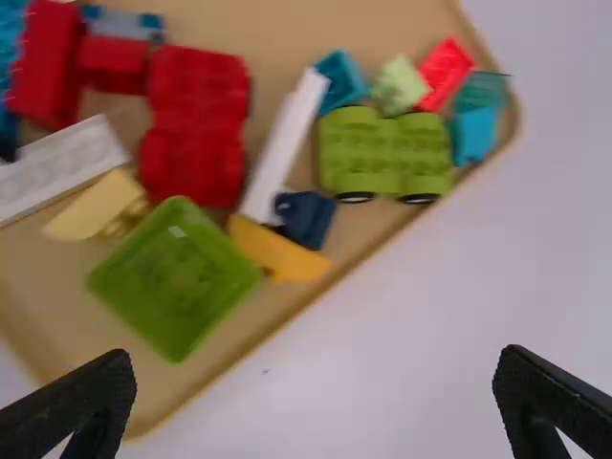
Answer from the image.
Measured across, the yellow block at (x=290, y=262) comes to 0.019 m.
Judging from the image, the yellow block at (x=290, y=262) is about 0.057 m long.
